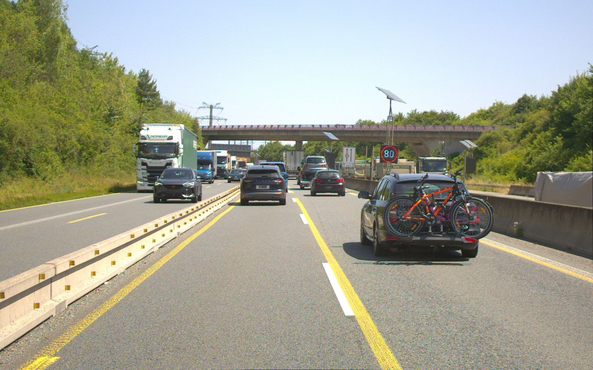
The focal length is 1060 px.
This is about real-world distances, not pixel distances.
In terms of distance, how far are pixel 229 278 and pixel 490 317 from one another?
444cm

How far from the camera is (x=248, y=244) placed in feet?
66.7

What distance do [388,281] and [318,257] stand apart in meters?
3.72

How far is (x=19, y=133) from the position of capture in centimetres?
4771

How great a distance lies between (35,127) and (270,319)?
3948 cm

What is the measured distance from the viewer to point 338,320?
10617 mm

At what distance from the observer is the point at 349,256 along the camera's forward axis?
18.1 metres

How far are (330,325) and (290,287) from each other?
3210 mm

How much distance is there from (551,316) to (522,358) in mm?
2624

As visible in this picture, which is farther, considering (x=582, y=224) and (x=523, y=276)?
(x=582, y=224)

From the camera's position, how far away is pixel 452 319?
35.0 ft

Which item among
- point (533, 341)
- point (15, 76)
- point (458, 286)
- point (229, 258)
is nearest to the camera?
point (533, 341)

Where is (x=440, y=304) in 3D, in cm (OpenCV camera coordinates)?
(162, 136, 1176)

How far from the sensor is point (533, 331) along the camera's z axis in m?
10.0

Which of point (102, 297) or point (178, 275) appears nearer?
point (102, 297)

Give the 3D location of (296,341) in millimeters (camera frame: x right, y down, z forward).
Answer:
(13, 1384, 9202)

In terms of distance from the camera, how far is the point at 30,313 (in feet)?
31.1

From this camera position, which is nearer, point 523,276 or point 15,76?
point 523,276

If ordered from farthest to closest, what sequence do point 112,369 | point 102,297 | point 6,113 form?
point 6,113 > point 102,297 > point 112,369

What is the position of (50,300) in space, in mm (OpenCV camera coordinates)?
(-2386, 1161, 10361)

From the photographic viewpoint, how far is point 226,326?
395 inches

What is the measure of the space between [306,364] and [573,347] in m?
2.49

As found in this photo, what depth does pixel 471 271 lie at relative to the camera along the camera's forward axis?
15.6 metres
